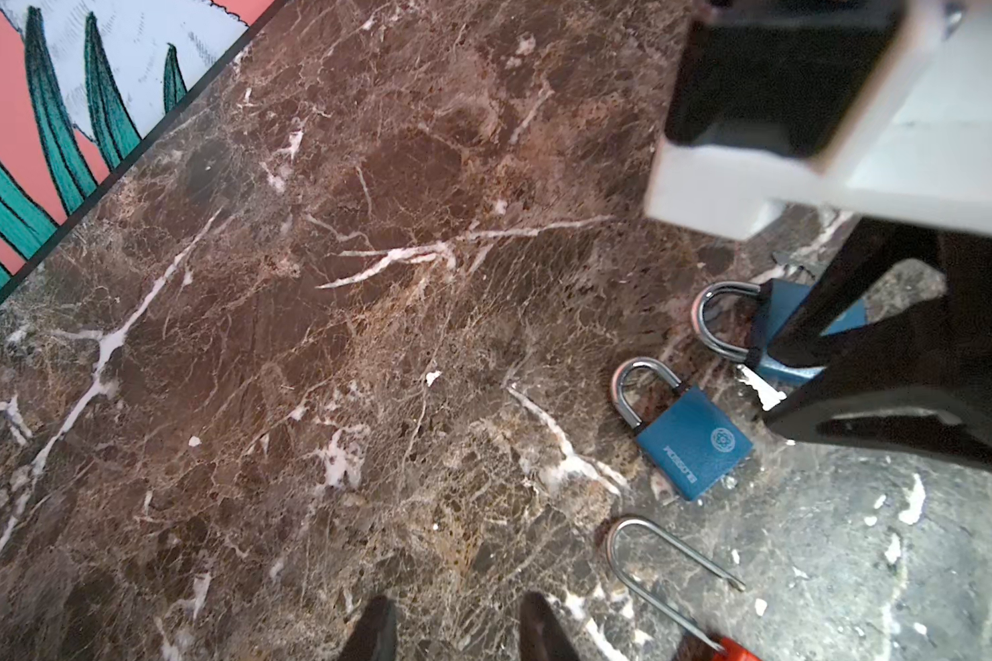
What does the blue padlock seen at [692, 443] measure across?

about 3.7 cm

